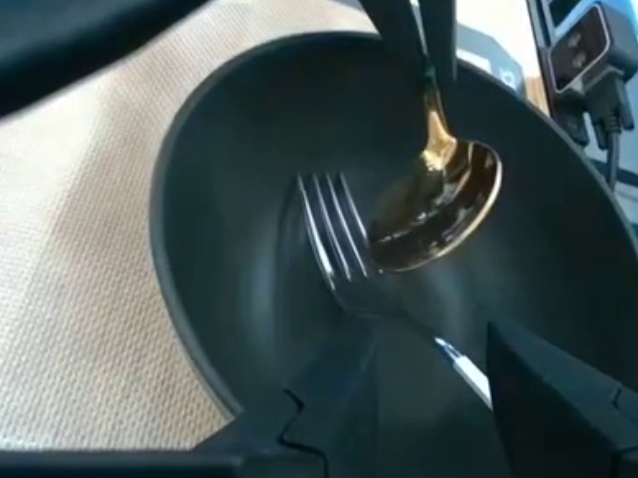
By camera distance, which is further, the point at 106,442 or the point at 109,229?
the point at 109,229

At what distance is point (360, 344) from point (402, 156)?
15.3 cm

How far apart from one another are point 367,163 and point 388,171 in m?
0.010

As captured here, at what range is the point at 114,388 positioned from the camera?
7.42 inches

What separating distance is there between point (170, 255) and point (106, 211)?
82 millimetres

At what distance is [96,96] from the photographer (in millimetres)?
242

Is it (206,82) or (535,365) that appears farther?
(206,82)

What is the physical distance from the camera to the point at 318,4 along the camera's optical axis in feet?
1.025

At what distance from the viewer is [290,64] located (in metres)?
0.199

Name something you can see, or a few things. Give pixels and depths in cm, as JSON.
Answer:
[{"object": "silver fork", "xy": [337, 250], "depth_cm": 21.7}]

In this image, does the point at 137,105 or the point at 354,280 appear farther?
the point at 137,105

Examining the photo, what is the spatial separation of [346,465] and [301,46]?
162 mm

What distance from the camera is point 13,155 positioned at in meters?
0.219

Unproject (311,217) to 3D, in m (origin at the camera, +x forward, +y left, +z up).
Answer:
(0.221, 0.002, 0.009)

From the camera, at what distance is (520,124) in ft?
0.700

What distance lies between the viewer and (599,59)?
0.302m

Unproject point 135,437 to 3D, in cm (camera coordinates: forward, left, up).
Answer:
(18.3, 6.0, -6.6)

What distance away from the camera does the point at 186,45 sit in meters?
0.270
